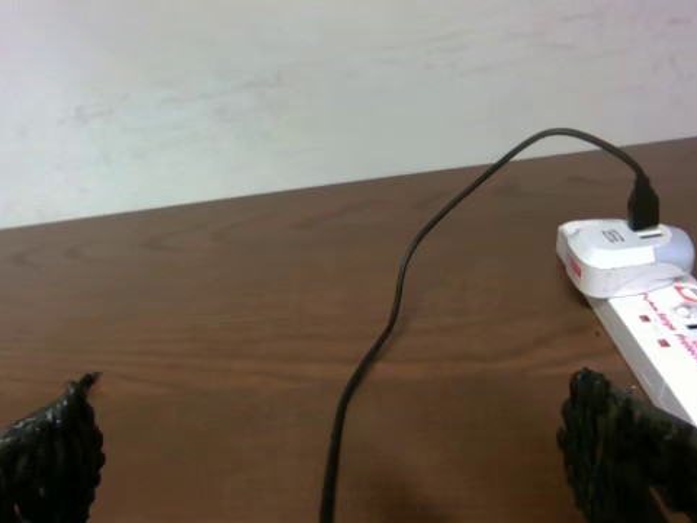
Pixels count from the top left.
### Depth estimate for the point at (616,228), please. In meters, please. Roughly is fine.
0.33 meters.

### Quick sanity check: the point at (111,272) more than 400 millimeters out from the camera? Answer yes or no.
Yes.

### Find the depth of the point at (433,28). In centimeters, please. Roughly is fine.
53 centimeters.

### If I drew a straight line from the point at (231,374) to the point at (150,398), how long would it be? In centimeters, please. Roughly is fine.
6 centimeters.

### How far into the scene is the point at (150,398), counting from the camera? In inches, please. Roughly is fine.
14 inches.

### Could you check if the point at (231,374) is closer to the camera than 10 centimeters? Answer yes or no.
No.

